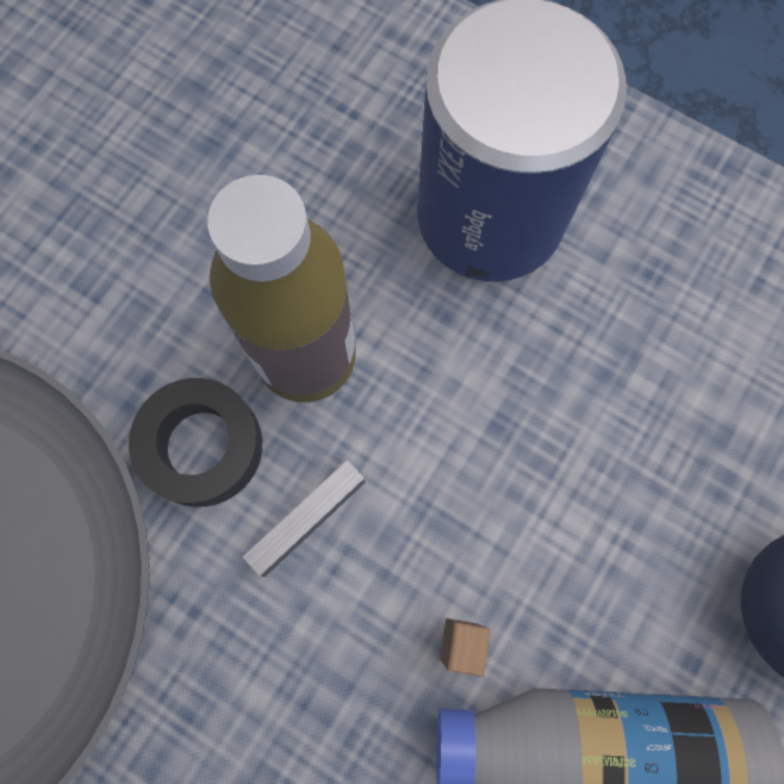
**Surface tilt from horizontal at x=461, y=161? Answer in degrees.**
90 deg.

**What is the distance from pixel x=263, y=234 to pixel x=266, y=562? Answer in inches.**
6.1 in.

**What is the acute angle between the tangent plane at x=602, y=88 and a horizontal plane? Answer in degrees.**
0 deg.

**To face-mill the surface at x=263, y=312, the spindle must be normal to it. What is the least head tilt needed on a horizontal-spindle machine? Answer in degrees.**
22 deg.

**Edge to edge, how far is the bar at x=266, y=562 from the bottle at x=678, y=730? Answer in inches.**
3.5 in.

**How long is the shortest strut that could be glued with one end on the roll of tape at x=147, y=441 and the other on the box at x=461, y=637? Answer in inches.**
4.2 in.

